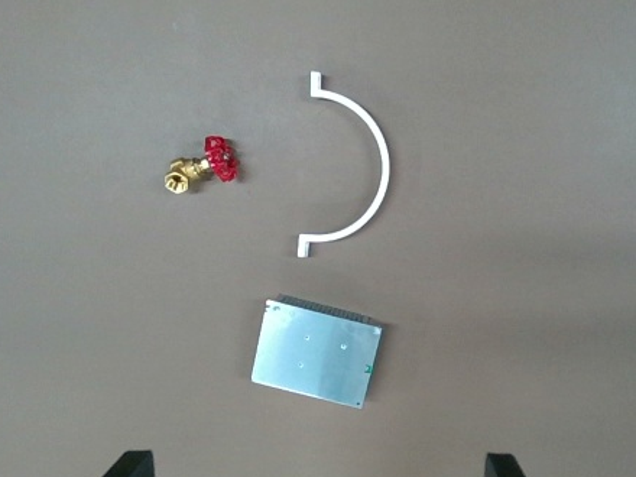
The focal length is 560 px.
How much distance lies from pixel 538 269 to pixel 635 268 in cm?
10.7

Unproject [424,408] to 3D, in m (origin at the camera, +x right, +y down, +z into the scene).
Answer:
(0.127, 0.202, 0.648)

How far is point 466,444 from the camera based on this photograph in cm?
64.6

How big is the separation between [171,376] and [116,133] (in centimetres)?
29.2

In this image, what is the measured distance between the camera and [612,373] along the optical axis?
61.4 centimetres

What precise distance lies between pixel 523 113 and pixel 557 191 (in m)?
0.09

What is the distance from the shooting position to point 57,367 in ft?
2.31

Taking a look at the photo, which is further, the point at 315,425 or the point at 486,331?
the point at 315,425

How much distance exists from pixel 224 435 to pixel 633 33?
64.6cm

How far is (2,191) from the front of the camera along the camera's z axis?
0.68 m

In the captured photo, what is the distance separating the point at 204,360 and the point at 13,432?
275mm

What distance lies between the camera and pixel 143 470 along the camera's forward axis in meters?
0.14

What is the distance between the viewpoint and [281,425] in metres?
0.67

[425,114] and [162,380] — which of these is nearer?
[425,114]

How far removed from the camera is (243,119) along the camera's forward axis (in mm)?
637

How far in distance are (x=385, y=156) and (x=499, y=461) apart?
1.602 ft

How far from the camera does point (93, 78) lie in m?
0.65

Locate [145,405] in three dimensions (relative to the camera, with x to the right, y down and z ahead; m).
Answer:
(-0.212, 0.207, 0.694)

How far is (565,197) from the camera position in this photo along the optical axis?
599 millimetres

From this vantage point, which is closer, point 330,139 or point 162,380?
point 330,139

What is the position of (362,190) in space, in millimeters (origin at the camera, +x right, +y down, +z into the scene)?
(50, -53, 628)
